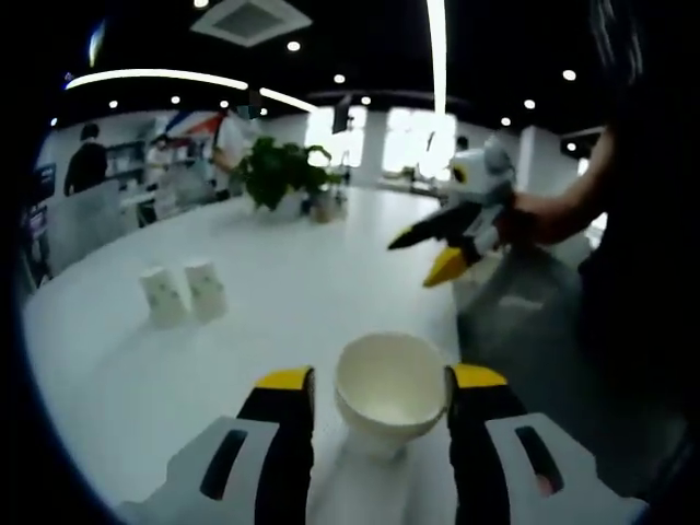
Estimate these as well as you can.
Q: The spot at pixel (232, 289) closer than 200 mm to the lens? Write 1 for yes and 0 for no.
A: 0
Q: how much further back is the spot at pixel (213, 286) compared to the spot at pixel (493, 225)
Report lengths in millimeters. Leave out the unit.
A: 48
Q: How far back from the spot at pixel (480, 359) is the spot at pixel (420, 229) along the optical axis (millimeters)? Leave out the unit.
A: 53
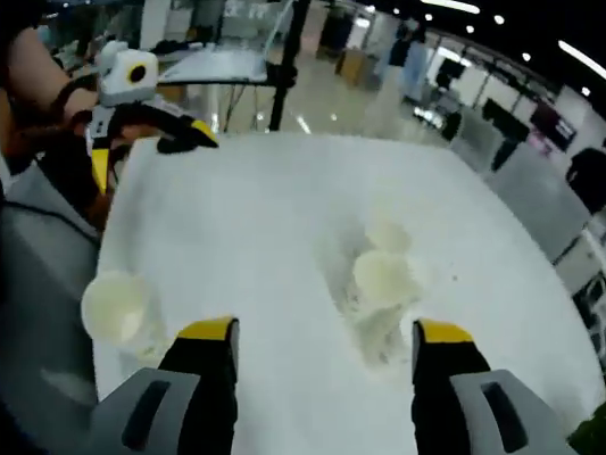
Q: The spot at pixel (349, 397) closer than 100 mm to the lens? Write 1 for yes and 0 for no.
A: 0
Q: How far back from the spot at pixel (343, 408) is the spot at pixel (504, 224) along the optical axis (millimeters)? Leave out the unit.
A: 379
